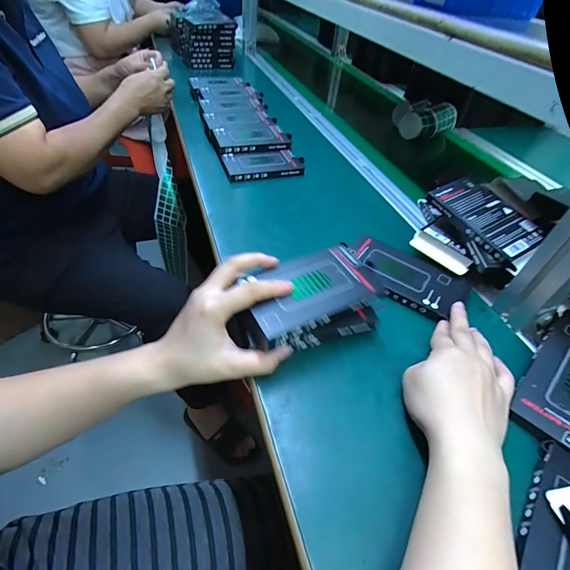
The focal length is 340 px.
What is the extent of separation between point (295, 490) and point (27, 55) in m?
0.852

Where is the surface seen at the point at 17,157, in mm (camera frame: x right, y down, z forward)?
(-435, -207, 546)

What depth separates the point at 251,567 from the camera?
1.394ft

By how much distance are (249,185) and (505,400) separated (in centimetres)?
45.7

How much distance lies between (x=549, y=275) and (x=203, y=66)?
1.073 m

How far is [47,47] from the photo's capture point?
2.524 ft

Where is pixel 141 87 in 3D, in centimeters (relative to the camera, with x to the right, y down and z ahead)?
(-28.0, -38.7, 65.6)

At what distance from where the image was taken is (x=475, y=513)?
0.657 ft

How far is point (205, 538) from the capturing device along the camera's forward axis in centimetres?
38.8

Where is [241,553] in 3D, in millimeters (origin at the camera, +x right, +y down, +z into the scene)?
(-50, 304, 380)

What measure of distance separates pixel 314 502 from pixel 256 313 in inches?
6.03

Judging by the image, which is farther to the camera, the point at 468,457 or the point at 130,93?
the point at 130,93

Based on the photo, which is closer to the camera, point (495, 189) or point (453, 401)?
point (453, 401)

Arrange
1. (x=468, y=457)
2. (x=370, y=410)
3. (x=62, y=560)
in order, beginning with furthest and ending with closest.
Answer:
1. (x=62, y=560)
2. (x=370, y=410)
3. (x=468, y=457)

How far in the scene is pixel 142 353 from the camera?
317mm

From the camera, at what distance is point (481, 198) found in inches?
17.16

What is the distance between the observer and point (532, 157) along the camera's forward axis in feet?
3.113

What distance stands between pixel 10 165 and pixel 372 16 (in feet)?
2.007

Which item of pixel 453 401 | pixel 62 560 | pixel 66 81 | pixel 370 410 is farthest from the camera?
pixel 66 81

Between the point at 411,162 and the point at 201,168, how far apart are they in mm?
672

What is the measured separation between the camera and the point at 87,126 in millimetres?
615

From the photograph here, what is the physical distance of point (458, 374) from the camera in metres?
0.277

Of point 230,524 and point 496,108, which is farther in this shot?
point 496,108
